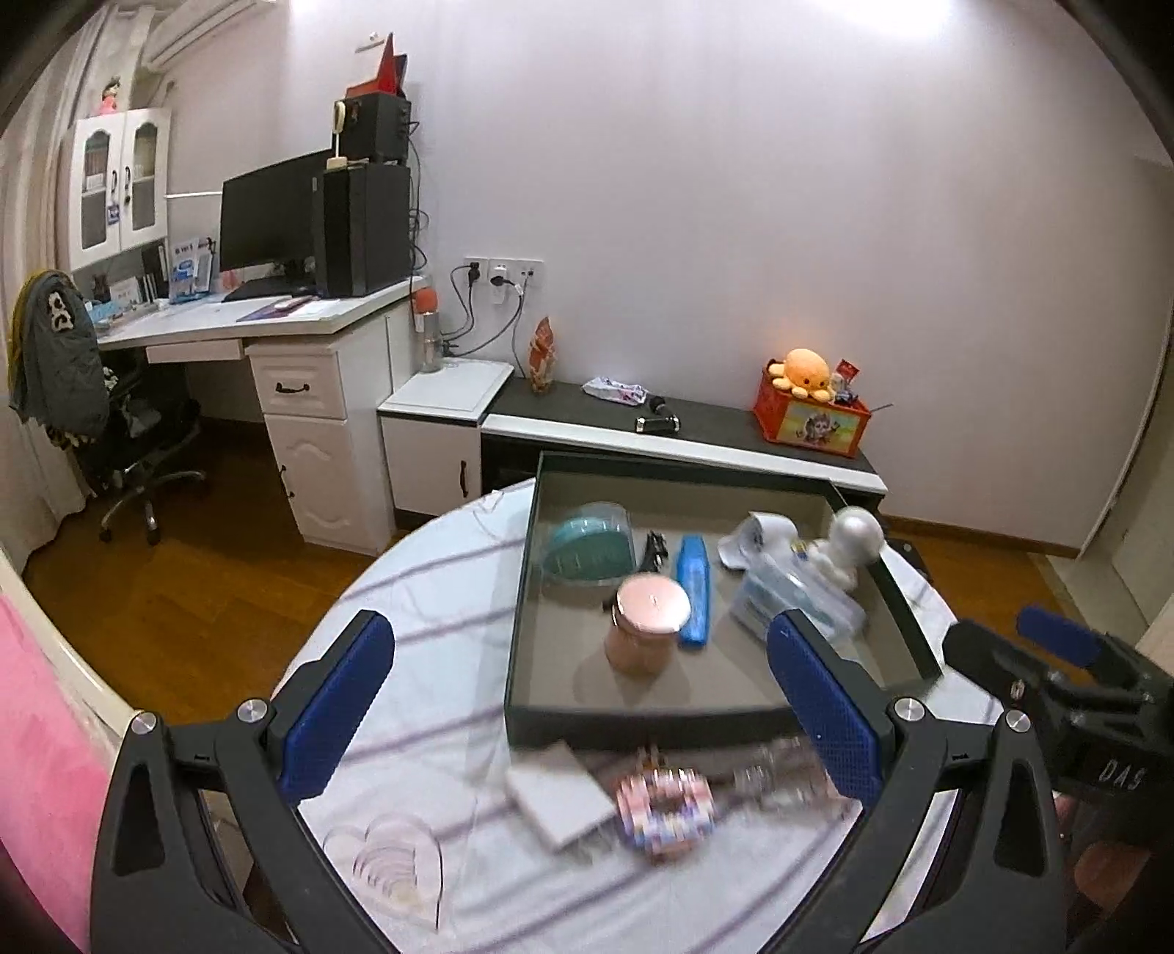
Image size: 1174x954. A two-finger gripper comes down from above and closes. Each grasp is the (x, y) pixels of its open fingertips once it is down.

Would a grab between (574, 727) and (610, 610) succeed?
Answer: No

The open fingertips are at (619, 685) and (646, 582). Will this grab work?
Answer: Yes

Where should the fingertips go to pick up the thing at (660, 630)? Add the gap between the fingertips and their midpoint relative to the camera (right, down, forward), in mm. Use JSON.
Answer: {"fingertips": [[594, 615], [693, 647]], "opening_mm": 67, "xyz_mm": [43, 94, 273]}

